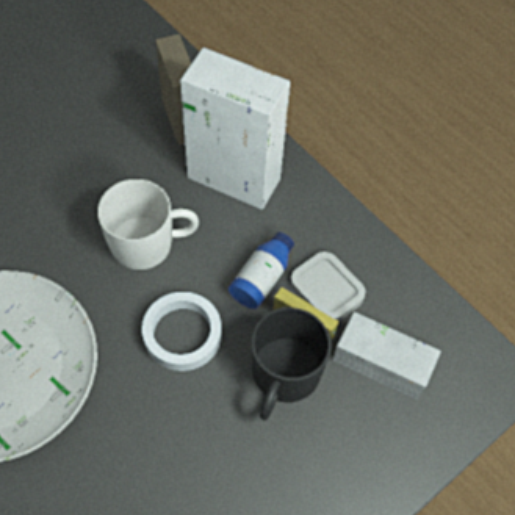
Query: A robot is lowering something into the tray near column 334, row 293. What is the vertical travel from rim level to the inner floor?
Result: Roughly 0.8 cm
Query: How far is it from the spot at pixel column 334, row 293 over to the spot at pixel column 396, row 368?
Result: Roughly 14.3 cm
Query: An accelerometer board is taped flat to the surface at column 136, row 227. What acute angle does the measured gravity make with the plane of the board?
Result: Roughly 89°
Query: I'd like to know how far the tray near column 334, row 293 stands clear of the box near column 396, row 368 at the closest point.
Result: Roughly 1.5 cm
